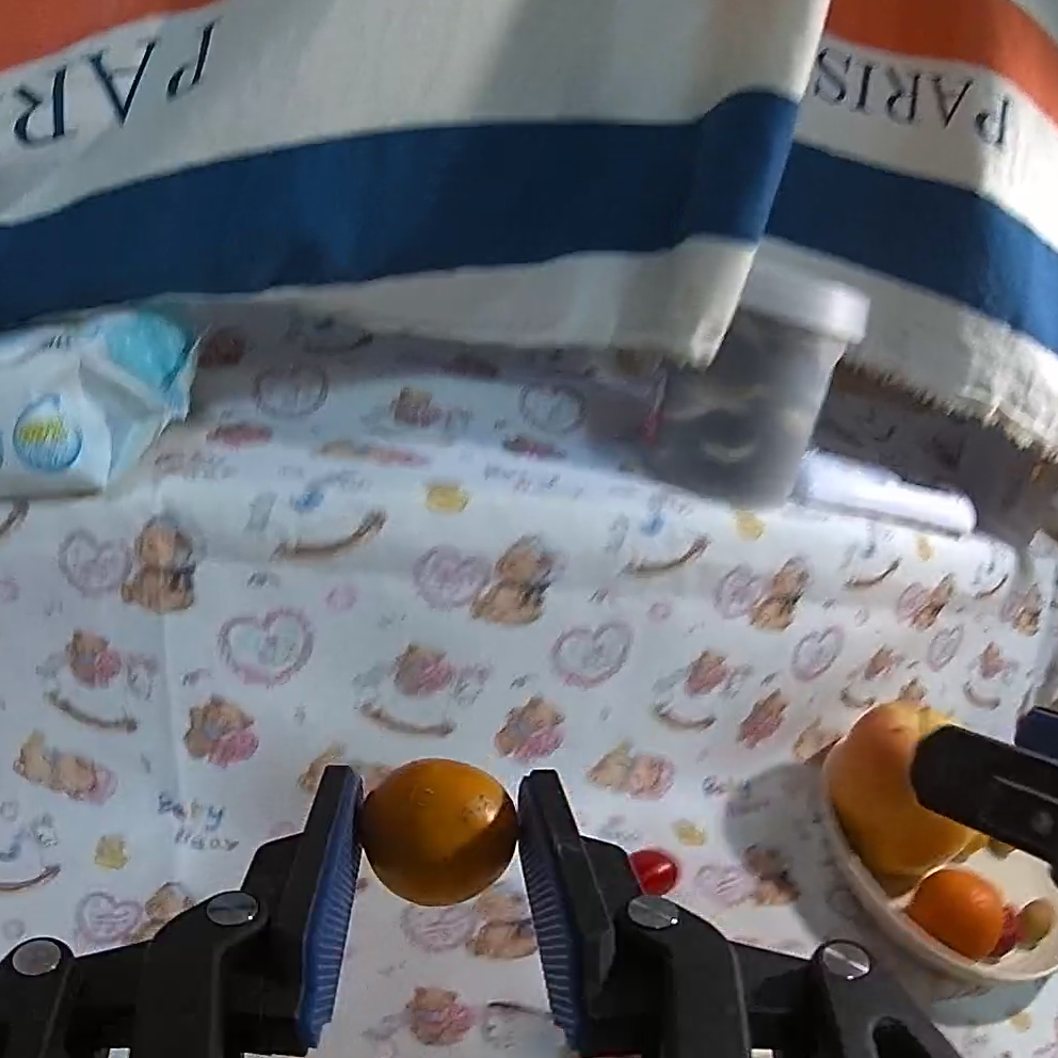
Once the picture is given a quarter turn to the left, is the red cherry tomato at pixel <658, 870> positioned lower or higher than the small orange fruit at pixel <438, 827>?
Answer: higher
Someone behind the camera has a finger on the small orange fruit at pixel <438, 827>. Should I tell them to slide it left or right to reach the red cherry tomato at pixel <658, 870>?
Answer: right
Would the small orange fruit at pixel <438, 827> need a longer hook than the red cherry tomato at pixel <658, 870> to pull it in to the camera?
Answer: no
